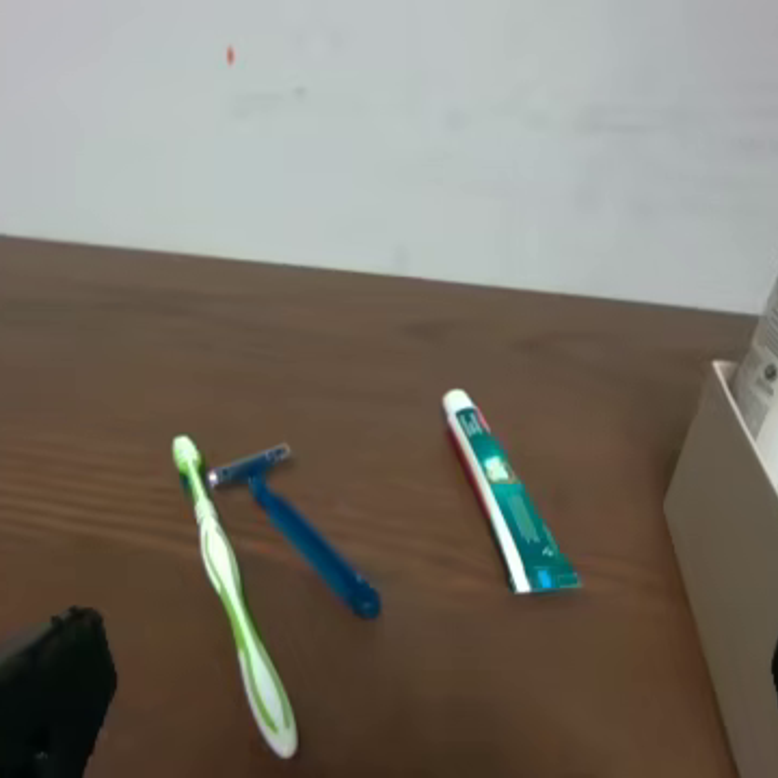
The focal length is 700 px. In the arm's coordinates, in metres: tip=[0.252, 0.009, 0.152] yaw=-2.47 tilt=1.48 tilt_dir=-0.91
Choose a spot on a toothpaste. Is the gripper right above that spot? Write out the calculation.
Toothpaste: at (508, 498)
Spot straight below the gripper: below the picture
Error right in the picture ≈ 0.057 m
Error up in the picture ≈ 0.208 m
Picture right, in the arm's axes = (cos(yaw), sin(yaw)) = (cos(-2.47), sin(-2.47)) = (-0.783, -0.622)
Picture up, in the arm's axes = (-sin(yaw), cos(yaw)) = (0.622, -0.783)
Move = error right * picture right + error up * picture up = 0.057 * (-0.783, -0.622) + 0.208 * (0.622, -0.783) = (0.085, -0.198) m
Goal = tip + move = (0.252, 0.009) + (0.085, -0.198) = (0.337, -0.189) m
Length of the move = sqrt(0.085^2 + (-0.198)^2) = 0.215 m
Lined up (within 0.02 m)? 0.215 >= 0.02, so no
